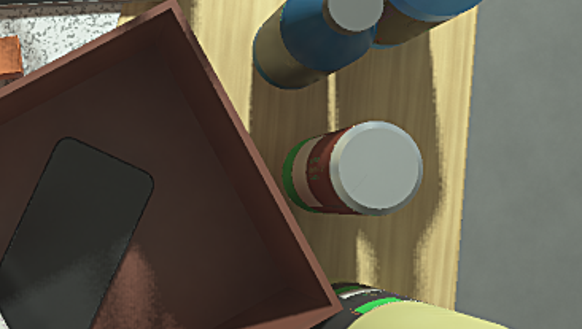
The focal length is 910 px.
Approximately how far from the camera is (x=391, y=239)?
0.661m

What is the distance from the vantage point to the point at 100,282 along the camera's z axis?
0.602 m

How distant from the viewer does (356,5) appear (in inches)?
19.59

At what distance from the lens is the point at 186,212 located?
24.60 inches

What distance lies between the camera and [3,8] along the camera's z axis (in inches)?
23.68

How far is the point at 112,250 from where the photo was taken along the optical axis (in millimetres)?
604

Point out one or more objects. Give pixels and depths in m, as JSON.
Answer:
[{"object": "can", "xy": [353, 170], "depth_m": 0.518}]

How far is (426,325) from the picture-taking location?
0.427 metres

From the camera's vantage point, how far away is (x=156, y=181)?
0.621m
